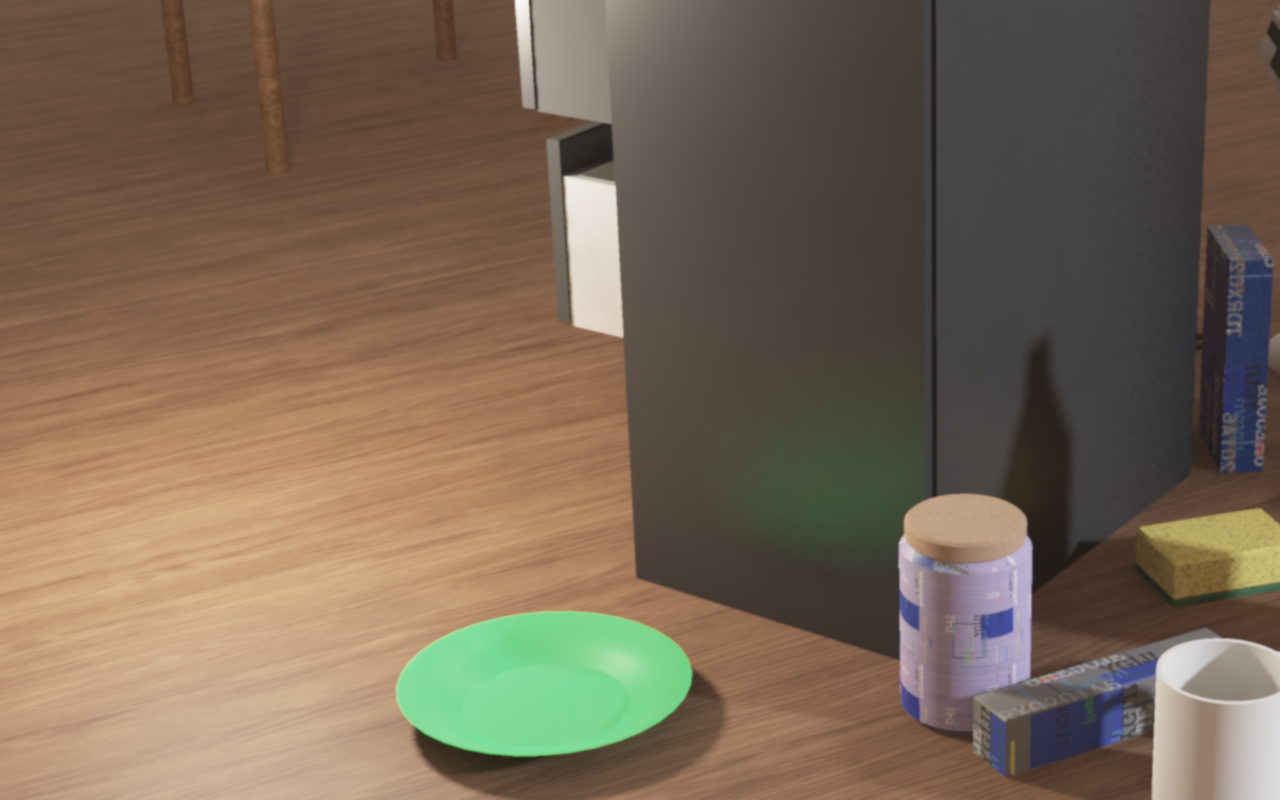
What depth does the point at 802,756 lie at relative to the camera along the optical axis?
162.9 centimetres

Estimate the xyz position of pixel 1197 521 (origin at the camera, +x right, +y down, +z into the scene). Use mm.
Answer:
(420, 92, 1848)

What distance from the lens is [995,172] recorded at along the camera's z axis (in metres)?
1.660

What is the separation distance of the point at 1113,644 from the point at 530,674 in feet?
1.367

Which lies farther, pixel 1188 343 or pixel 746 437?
pixel 1188 343

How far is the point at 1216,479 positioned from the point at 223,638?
2.654 ft

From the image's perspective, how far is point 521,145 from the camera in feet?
9.844

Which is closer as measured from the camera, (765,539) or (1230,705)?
(1230,705)

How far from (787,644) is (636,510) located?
6.61 inches

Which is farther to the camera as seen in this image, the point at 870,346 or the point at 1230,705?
the point at 870,346

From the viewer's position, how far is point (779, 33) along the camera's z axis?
1.631 meters

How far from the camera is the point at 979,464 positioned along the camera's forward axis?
1725 mm

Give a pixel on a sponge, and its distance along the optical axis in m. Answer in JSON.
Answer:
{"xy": [1210, 557], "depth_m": 1.792}

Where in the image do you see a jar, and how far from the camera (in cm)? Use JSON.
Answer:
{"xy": [962, 606], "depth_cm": 160.3}

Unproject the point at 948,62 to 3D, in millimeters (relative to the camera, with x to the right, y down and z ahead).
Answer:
(199, -218, 1583)

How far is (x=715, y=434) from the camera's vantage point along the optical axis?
178.6cm

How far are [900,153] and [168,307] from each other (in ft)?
3.688

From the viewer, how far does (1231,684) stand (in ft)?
5.132

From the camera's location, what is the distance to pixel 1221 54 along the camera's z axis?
3.241m
